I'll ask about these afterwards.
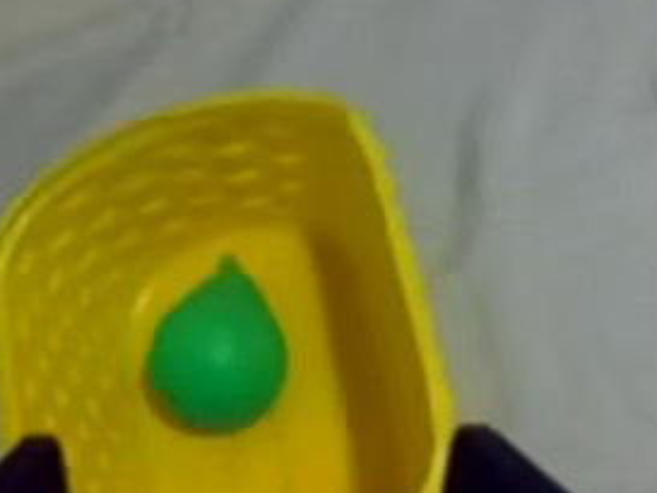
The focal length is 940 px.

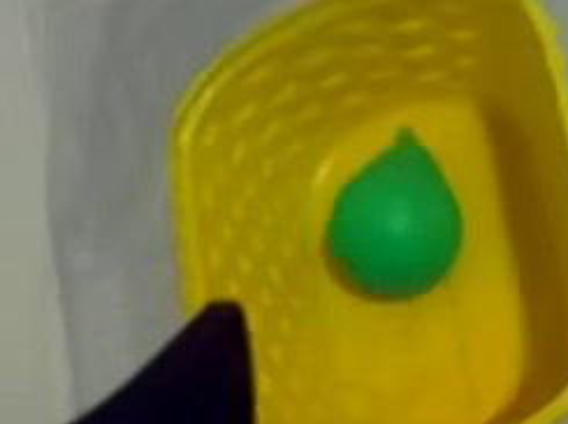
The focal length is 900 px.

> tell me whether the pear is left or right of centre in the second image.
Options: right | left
right
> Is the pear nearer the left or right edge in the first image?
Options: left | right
left
